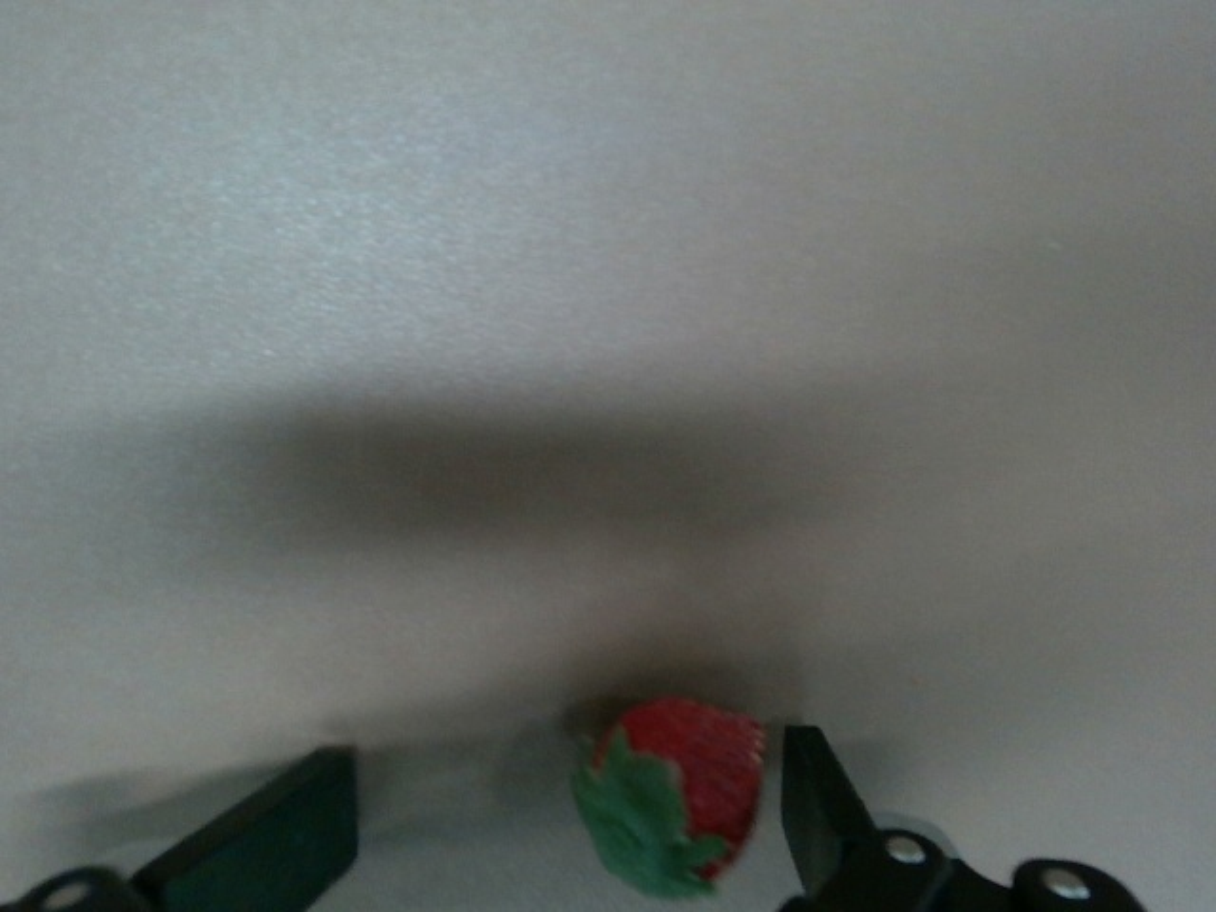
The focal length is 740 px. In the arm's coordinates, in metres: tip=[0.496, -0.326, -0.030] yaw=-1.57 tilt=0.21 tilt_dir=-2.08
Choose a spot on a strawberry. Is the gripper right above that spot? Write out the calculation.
Strawberry: at (669, 783)
Where the gripper would land: (567, 742)
Offset right in the image ~ 0.012 m
Offset up in the image ~ 0.018 m (measured in the arm's xy plane; from this camera angle, the point appears below the landing spot)
Image right, in the arm's axes = (cos(yaw), sin(yaw)) = (cos(-1.57), sin(-1.57)) = (0.001, -1.000)
Image up, in the arm's axes = (-sin(yaw), cos(yaw)) = (1.000, 0.001)
Move = offset right * image right + offset up * image up = 0.012 * (0.001, -1.000) + 0.018 * (1.000, 0.001) = (0.018, -0.012) m
Goal = tip + move = (0.496, -0.326) + (0.018, -0.012) = (0.514, -0.338) m
Distance to move = sqrt(0.018**2 + (-0.012)**2) = 0.022 m
Lined up (within 0.02 m)? 0.022 >= 0.02, so no
